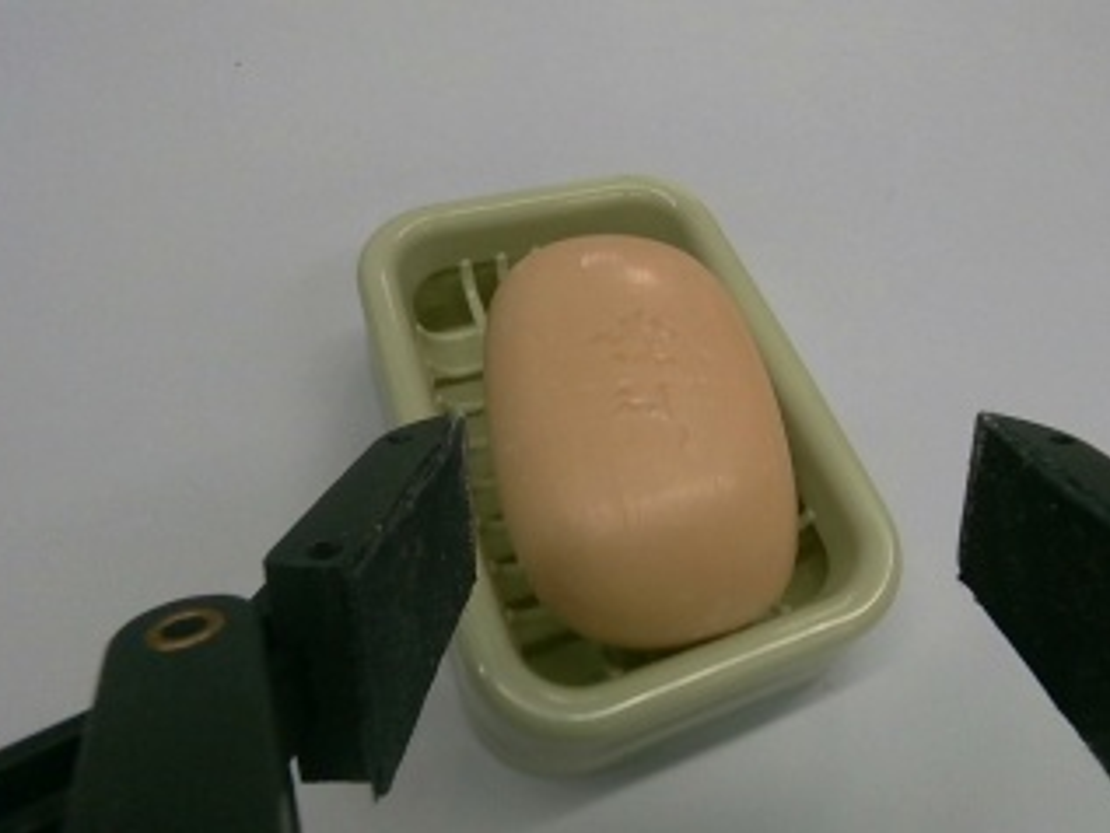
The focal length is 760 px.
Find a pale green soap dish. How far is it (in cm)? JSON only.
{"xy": [572, 701], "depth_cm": 12.4}
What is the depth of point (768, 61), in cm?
28.2
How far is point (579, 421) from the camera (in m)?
0.14
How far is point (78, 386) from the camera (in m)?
0.17
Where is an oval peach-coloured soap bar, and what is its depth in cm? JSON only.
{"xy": [635, 414], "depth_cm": 13.9}
